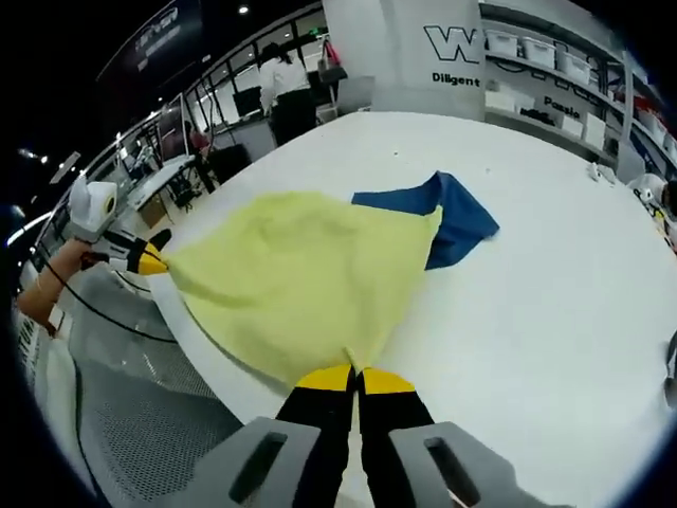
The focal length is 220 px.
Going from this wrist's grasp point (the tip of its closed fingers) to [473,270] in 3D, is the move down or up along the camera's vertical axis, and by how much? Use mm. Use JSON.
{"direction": "up", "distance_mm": 49}

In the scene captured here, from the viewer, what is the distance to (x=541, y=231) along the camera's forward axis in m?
0.266

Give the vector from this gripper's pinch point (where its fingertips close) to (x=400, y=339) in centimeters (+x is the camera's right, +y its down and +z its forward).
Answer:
(3.7, 1.8, 8.1)

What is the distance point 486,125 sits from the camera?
68.9cm

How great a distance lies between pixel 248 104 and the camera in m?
2.064

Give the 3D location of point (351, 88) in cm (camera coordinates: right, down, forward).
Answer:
(0.1, -184.5, 179.6)

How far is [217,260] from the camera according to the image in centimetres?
28.5

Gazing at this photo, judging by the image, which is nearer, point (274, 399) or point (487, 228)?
point (274, 399)

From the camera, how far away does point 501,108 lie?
119.9 cm

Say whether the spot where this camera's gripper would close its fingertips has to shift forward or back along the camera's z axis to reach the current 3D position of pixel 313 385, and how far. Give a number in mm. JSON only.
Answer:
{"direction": "back", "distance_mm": 41}

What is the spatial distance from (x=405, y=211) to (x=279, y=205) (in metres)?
0.206

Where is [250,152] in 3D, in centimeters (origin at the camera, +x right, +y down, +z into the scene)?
(-115.6, -127.7, 212.4)

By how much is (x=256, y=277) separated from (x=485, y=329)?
26.8 centimetres

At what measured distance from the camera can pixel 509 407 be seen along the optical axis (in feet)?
0.445

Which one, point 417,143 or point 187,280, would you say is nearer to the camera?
point 187,280

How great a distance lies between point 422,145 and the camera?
1.739ft

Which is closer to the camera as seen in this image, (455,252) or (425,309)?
(425,309)

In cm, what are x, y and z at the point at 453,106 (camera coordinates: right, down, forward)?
(50.9, -79.5, 82.4)

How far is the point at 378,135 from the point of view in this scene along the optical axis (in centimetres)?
62.8

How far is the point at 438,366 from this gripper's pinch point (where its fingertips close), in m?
0.097

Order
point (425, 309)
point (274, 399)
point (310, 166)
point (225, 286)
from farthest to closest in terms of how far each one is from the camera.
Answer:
point (310, 166), point (225, 286), point (425, 309), point (274, 399)

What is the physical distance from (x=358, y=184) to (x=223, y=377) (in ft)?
1.288

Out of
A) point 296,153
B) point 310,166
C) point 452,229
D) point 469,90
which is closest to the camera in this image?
point 452,229

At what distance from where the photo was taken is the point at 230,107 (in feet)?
12.064

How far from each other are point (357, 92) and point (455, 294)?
2.383 metres

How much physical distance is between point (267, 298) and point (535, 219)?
434 mm

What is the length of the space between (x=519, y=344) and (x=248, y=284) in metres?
0.318
